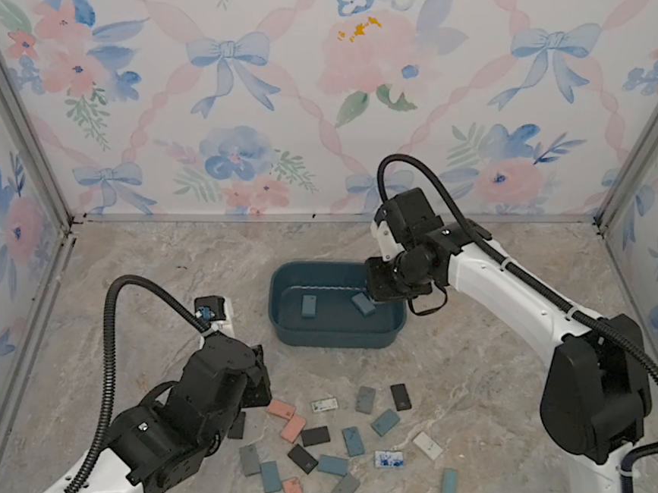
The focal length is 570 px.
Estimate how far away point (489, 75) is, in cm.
101.1
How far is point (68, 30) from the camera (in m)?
0.937
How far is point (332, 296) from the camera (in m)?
1.084
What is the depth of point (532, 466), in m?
0.890
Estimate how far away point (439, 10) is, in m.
0.924
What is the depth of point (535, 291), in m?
0.610
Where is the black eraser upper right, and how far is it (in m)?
(399, 394), 0.965 m
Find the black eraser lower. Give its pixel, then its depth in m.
(300, 456), 0.899 m
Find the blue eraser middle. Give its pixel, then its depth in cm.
(355, 447), 90.4 cm
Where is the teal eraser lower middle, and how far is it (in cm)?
(340, 466), 89.2 cm
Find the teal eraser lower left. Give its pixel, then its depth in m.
(271, 472), 0.885 m
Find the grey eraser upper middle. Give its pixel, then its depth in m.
(365, 404), 0.950 m
